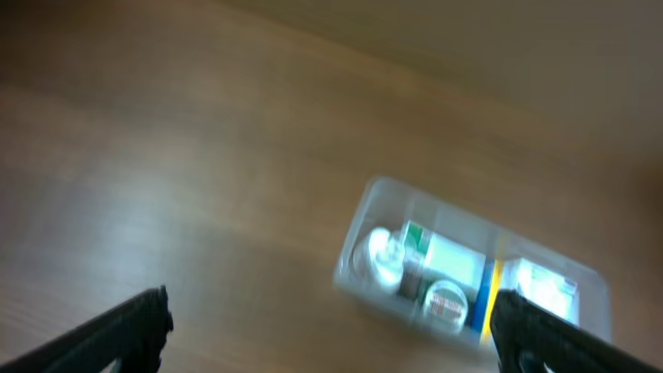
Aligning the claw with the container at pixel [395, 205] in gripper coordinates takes 3.6 in to the right and 6.8 in down.
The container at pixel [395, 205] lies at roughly 19.8 in from the camera.
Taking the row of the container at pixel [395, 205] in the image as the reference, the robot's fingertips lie below it.
